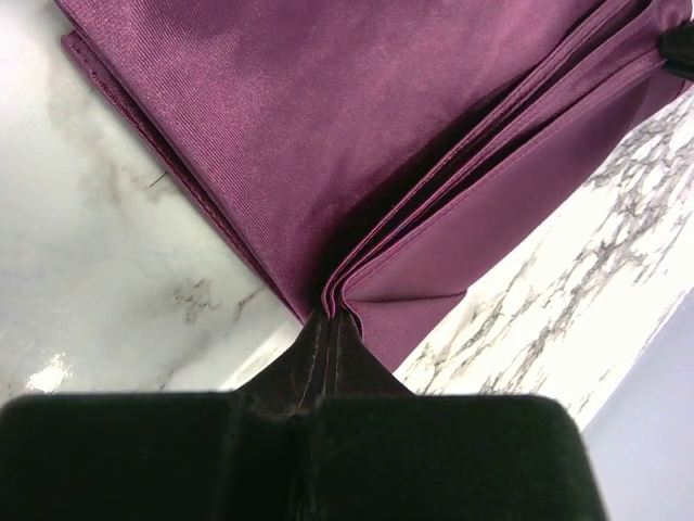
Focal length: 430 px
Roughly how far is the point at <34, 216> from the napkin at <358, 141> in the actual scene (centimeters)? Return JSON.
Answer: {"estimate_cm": 9.6}
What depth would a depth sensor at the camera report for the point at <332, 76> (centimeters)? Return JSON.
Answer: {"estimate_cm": 12.9}
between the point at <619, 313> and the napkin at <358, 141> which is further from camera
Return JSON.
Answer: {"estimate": "point at <619, 313>"}
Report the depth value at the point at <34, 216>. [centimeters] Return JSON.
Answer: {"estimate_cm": 10.2}
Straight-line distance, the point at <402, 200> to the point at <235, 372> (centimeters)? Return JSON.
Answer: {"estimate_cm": 9.1}
